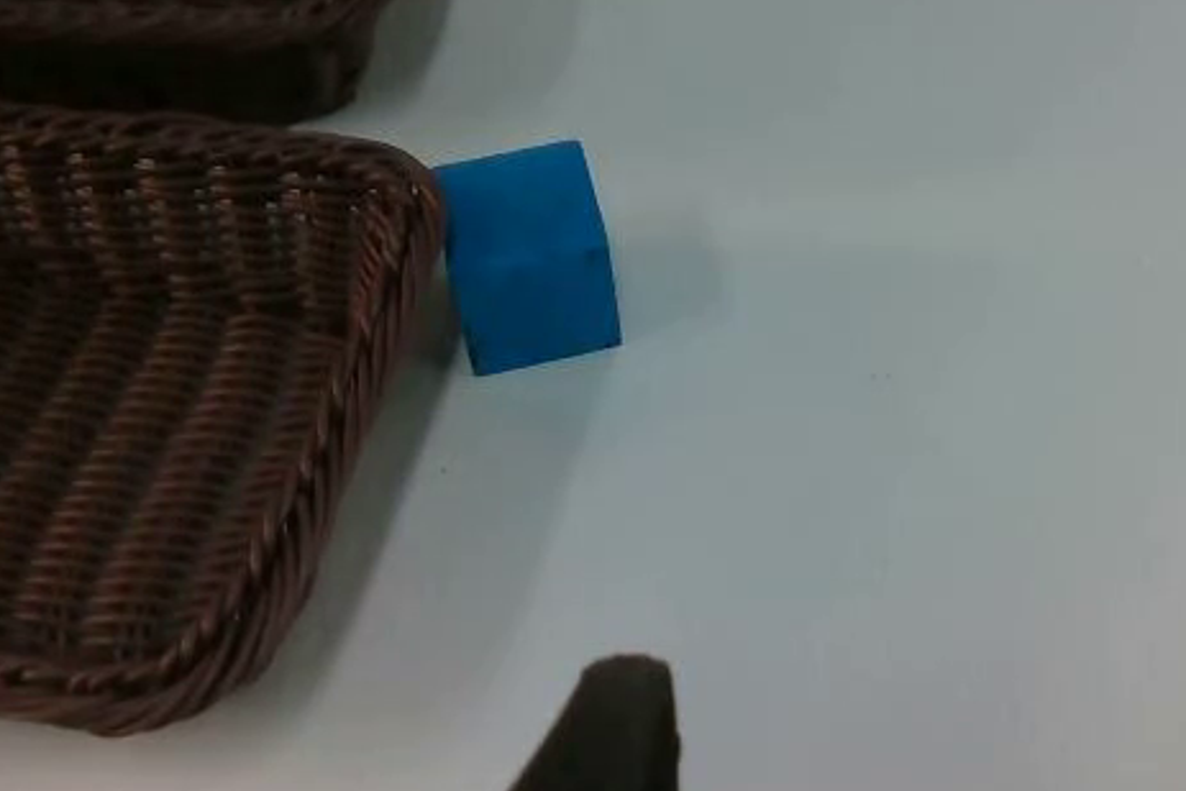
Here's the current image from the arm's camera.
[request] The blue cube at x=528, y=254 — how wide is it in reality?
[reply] 4.7 cm
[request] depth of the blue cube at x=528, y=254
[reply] 46.9 cm
